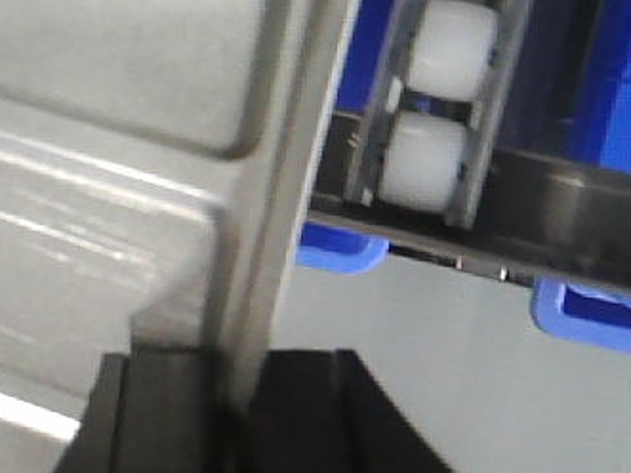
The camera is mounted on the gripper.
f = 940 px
Measured from the camera, the closer of the point at (206,384) and the point at (386,136) is the point at (206,384).
Going straight from the point at (458,21) to the point at (359,395) covers 19 centimetres.
The range from the camera to the point at (612,439) is 103 centimetres.
The distance from the point at (355,411) to the point at (386,136) is 19 centimetres.
The distance of the point at (206,384) from the point at (136,185) is about 3 centimetres.
Comparing the point at (136,185) with the point at (458,21), the object at greater depth is the point at (458,21).
The point at (355,411) appears at a camera distance of 10 centimetres.
